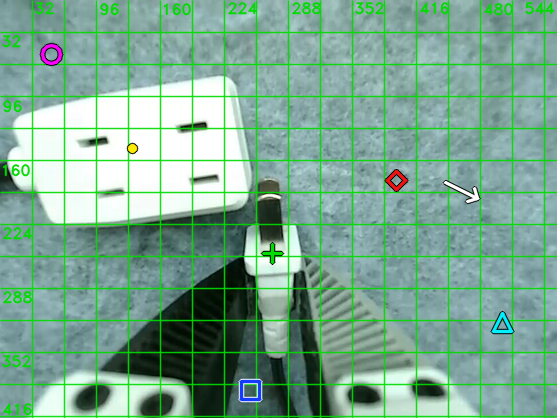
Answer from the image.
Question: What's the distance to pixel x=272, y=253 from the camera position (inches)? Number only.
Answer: 4

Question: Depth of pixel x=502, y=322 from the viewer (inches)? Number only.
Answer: 6

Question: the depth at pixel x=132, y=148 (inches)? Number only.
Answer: 4

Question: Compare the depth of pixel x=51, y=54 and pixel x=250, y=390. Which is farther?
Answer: pixel x=250, y=390

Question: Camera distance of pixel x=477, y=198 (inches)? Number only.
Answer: 5

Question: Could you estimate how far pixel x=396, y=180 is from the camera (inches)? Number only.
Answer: 5

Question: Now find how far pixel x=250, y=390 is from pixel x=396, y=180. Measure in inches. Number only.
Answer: 3

